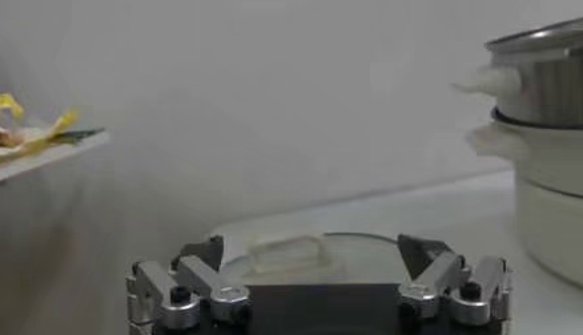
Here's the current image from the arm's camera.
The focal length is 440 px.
The range from the camera to the point at x=360, y=133 is 73.6 centimetres.
Of the point at x=133, y=118 and the point at x=471, y=67, the one farther from the camera is the point at x=133, y=118.
The depth of the point at x=397, y=193 is 73.5 centimetres.
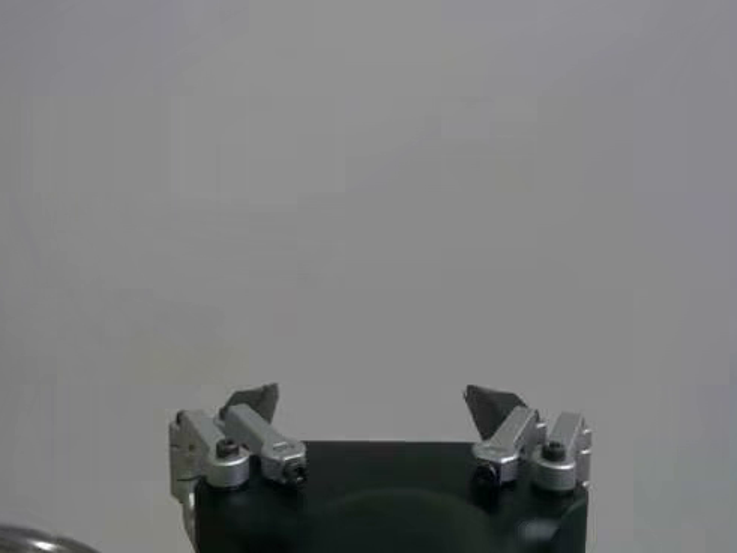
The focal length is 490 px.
The range from the camera to the point at x=379, y=417 is 46.6 centimetres.
Of the point at x=113, y=292 and the point at x=422, y=235, the one farther from the camera is the point at x=113, y=292.
The depth of the point at x=251, y=259 is 55.8 centimetres.
